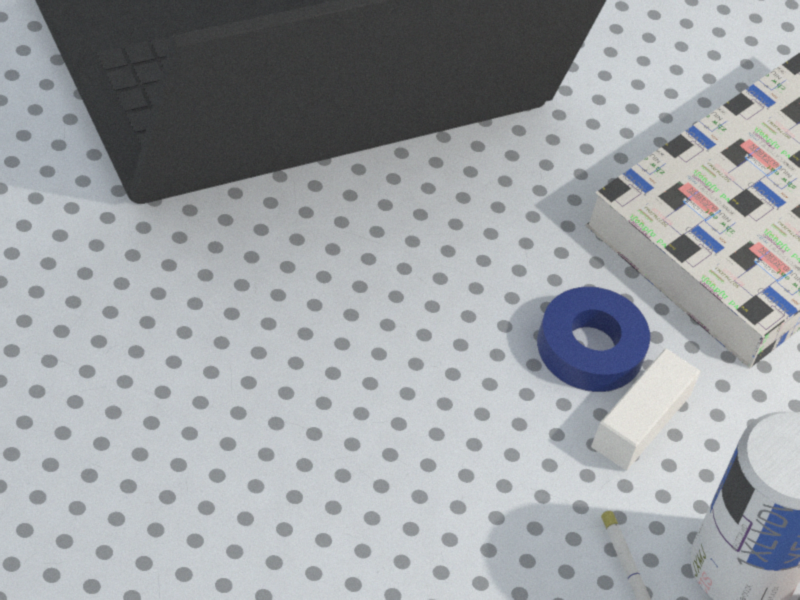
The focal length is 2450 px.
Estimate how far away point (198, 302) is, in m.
1.526
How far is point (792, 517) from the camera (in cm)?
135.7
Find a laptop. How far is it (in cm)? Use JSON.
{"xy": [299, 77], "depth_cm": 148.8}
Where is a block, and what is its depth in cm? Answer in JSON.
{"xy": [645, 409], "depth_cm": 148.9}
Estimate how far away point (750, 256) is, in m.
1.569
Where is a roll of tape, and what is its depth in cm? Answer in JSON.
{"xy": [586, 360], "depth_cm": 151.8}
